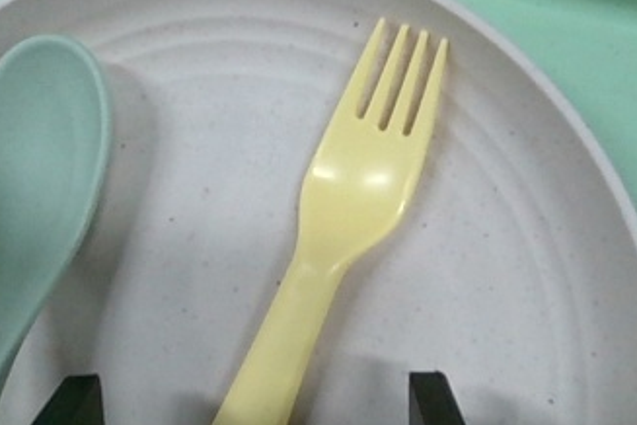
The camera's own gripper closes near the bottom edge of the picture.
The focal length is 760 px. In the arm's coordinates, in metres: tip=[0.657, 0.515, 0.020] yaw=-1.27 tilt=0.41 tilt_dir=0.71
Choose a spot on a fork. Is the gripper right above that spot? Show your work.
Fork: pixel (351, 205)
Going straight down, the gripper lands at: (259, 413)
Error right in the image: about 0.021 m
Error up in the image: about 0.046 m
Image right, in the arm's axes = (cos(yaw), sin(yaw)) = (cos(-1.27), sin(-1.27)) = (0.296, -0.955)
Image up, in the arm's axes = (-sin(yaw), cos(yaw)) = (0.955, 0.296)
Move = error right * image right + error up * image up = 0.021 * (0.296, -0.955) + 0.046 * (0.955, 0.296) = (0.050, -0.006) m
Target = tip + move = (0.657, 0.515) + (0.050, -0.006) = (0.707, 0.509) m
Distance to move = sqrt(0.050^2 + (-0.006)^2) = 0.050 m
Lined up (within 0.02 m)? 0.050 >= 0.02, so no
